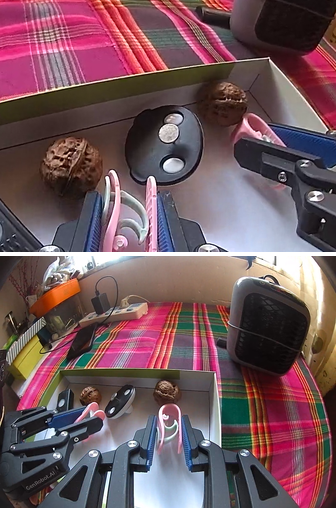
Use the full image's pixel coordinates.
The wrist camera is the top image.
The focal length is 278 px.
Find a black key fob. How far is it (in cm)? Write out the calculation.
Position in the image: (166, 144)
Opposite edges: (124, 145), (203, 145)
Size in pixels = 203 − 124 = 79 px
Real size ≈ 4.1 cm
Depth = focal length × real size ÷ size in pixels = 278 × 4.1 ÷ 79 = 14.4 cm
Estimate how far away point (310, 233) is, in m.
0.083
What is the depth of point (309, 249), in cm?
13.3
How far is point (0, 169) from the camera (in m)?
0.132
